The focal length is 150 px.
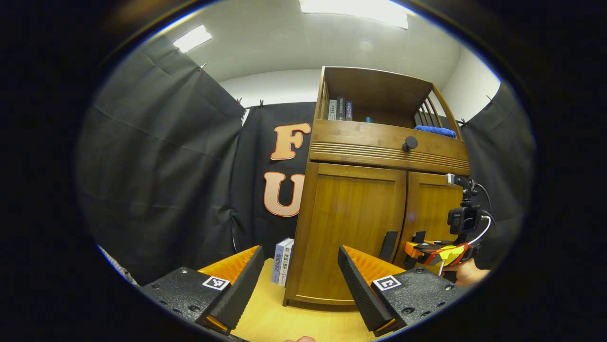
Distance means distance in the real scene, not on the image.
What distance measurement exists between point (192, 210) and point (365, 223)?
924 mm

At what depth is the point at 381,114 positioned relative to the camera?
32.06 inches

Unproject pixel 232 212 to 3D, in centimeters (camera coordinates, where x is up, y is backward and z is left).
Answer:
(-34.6, -106.5, 54.4)

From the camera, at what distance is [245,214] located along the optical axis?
1103 millimetres

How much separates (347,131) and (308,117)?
2.852 feet

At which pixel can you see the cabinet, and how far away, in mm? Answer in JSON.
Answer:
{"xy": [379, 209], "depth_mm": 359}

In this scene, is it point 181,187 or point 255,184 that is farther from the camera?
point 255,184

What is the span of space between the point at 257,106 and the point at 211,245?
4.752ft

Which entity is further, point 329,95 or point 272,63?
point 272,63

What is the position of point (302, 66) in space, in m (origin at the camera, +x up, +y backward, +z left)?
(1.571, -1.522, -0.002)

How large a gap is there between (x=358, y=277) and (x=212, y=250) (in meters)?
1.128

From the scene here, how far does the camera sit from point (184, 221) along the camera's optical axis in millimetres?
646

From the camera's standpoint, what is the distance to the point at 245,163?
1.171m

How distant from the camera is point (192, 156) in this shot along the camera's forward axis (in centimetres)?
73.8

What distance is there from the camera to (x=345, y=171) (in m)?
0.405

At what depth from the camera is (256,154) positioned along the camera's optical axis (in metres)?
1.226

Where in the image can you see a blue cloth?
(434, 130)

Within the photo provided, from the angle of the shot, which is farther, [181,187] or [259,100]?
[259,100]

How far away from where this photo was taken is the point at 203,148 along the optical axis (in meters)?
0.835
